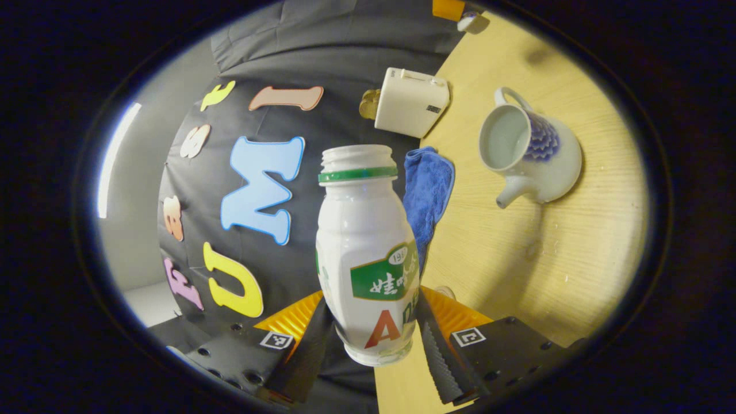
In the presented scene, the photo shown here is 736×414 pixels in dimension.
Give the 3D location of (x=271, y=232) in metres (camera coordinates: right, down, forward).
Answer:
(-0.289, 0.077, 0.493)

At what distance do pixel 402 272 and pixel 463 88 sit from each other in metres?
0.377

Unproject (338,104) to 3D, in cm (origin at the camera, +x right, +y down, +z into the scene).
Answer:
(-9.0, -35.9, 46.5)

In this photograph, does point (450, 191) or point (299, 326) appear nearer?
point (299, 326)

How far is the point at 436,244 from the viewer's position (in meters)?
0.292

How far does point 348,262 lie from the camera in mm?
74

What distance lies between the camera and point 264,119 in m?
0.460

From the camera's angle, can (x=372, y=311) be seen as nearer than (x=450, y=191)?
Yes

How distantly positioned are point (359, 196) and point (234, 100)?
814mm

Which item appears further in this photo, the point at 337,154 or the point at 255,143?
the point at 255,143

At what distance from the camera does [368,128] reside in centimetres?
49.0

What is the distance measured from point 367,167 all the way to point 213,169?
68.1 cm

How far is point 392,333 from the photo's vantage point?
83 millimetres

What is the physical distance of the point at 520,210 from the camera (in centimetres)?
13.1

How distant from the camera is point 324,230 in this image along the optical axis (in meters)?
0.083

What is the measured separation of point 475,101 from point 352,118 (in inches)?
14.35

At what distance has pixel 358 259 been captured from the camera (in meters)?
0.074

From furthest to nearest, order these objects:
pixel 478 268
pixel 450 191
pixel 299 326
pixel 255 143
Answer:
pixel 255 143 > pixel 450 191 > pixel 478 268 > pixel 299 326

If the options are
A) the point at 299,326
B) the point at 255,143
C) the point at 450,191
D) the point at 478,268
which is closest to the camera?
the point at 299,326

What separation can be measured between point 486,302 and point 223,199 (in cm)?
71.2

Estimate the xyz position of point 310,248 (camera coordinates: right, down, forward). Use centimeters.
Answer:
(-16.5, 12.4, 50.0)

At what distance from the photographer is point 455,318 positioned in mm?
78

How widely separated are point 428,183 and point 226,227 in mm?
630
